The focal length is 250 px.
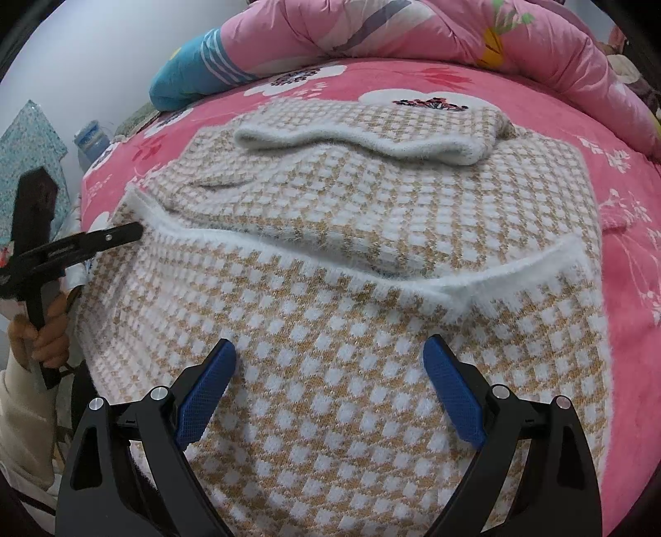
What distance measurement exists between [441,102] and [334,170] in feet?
0.806

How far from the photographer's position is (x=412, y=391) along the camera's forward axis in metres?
0.094

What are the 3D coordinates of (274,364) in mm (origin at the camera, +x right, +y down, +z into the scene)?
(-23, 40, 106)

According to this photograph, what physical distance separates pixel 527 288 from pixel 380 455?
100 millimetres

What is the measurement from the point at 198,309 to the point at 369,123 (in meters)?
0.181

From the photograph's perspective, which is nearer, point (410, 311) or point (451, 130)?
point (410, 311)

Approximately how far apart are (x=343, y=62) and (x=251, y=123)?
453 mm

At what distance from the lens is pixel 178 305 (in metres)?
0.138

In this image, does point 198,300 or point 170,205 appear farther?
point 170,205

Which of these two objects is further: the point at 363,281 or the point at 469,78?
the point at 469,78

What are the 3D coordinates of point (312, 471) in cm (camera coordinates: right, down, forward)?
(-0.6, 8.5, 8.4)

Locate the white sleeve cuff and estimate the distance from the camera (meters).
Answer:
[372, 143], 0.160 meters

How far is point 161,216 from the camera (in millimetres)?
198

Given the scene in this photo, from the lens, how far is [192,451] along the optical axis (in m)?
0.088

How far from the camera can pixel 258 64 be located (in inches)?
18.85

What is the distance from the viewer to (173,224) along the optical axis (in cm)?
18.9

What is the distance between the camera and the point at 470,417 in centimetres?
6.2

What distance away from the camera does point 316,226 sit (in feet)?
0.418
